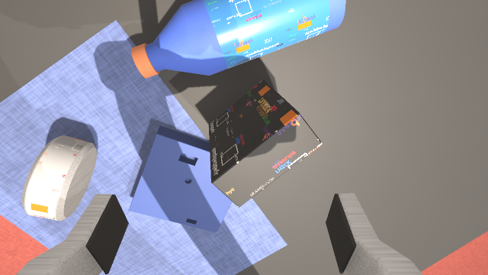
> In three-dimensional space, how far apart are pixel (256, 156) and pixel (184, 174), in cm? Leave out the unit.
14
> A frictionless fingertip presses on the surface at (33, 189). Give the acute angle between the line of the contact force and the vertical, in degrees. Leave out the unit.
14
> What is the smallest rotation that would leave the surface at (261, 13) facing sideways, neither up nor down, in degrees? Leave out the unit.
82
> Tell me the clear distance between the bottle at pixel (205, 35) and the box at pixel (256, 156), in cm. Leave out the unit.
3
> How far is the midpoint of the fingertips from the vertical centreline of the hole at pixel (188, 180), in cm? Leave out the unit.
10
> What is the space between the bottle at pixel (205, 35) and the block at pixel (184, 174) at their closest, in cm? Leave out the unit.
6
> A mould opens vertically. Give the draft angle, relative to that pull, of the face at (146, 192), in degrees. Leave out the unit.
90
